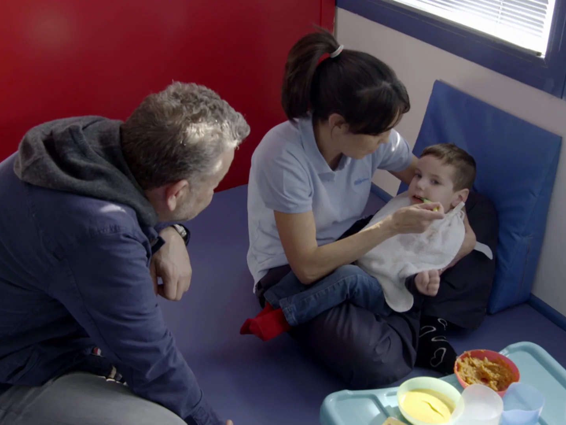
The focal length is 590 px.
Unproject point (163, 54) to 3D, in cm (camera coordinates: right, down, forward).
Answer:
(-52, -69, 255)

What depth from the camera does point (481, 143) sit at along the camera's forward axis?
212cm

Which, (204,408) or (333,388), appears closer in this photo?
(204,408)

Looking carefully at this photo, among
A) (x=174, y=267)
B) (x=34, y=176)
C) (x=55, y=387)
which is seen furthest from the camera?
(x=174, y=267)

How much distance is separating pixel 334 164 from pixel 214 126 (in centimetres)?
78

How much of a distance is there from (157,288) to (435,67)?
144 cm

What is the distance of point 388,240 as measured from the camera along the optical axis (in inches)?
79.0

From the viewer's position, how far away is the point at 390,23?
2.50 metres

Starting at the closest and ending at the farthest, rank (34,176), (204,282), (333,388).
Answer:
1. (34,176)
2. (333,388)
3. (204,282)

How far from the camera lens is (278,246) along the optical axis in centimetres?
196

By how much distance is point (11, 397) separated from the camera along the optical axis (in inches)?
49.4

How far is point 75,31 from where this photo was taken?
7.65ft

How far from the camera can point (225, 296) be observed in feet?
7.27

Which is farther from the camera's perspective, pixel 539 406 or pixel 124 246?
pixel 539 406

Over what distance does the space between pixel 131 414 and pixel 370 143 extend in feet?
3.12

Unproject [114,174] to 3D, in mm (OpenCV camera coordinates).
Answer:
(-319, -73, 1107)

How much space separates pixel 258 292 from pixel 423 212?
633mm

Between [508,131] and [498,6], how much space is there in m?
0.42

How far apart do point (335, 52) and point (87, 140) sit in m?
0.82

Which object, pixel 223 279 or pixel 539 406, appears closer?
pixel 539 406

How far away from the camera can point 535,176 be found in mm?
1955

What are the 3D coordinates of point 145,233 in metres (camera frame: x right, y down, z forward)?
(-0.29, 0.04, 1.23)

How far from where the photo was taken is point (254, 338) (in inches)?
79.6
